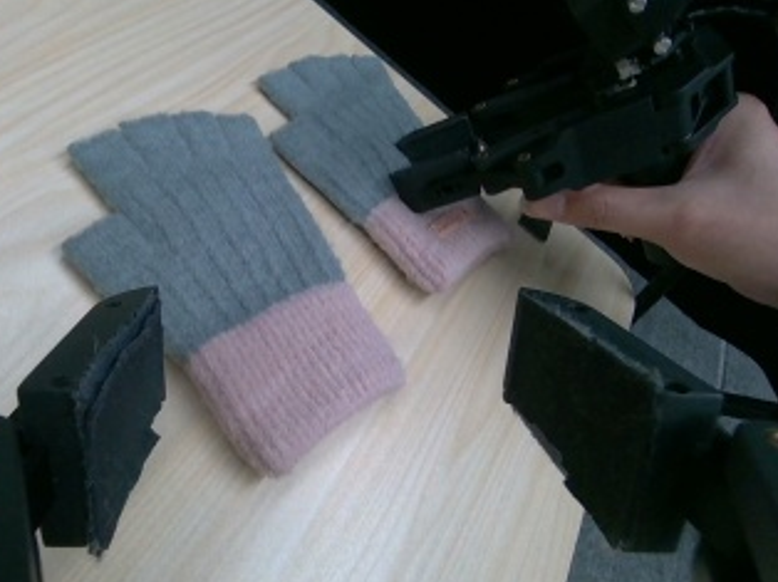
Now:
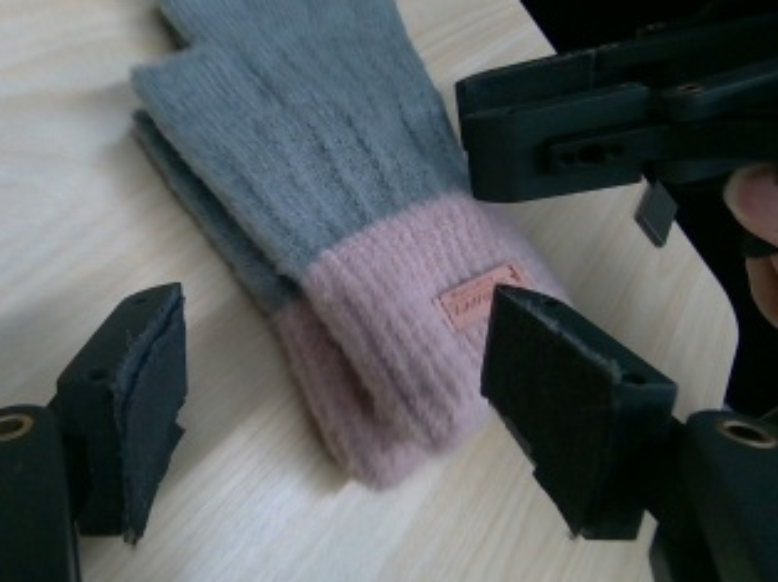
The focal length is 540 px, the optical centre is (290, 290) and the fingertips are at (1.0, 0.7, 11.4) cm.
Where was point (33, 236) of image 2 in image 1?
[3, 351]
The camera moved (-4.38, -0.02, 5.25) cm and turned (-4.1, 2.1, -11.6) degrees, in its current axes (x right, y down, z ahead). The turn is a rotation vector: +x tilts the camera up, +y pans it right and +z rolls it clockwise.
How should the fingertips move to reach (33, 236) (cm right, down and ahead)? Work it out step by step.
Match in image 1: (3, 351)
Lens distortion: small
Corrected for the turn = (3, 351) rotated by (4.1, -2.1, 11.6) degrees = (-25, 251)
Disparity in x = -25 − 33 = -58 px
Pixels from centre = -25 − 290 = -315 px
Depth = (focal length × move right − pixels from centre × move ahead) / disparity = (540 × (-4.38) − (-315) × 5.25) / (-58) = (-2365.2 − (-1653.75)) / (-58) = -711.45 / (-58) = 12.3 cm
Right of the camera = (x − centre x) × depth / focal length = (33 − 290) × 12.3 / 540 = -5.9 cm
Down from the camera = (y − centre y) × depth / focal length = (236 − 290) × 12.3 / 540 = -1.2 cm
From the fingertips = (right, down, depth) − fingertips = (-5.9, -1.2, 12.3) − (1.0, 0.7, 11.4) = (-6.9, -1.9, 0.9) cm
Between the fingers? no
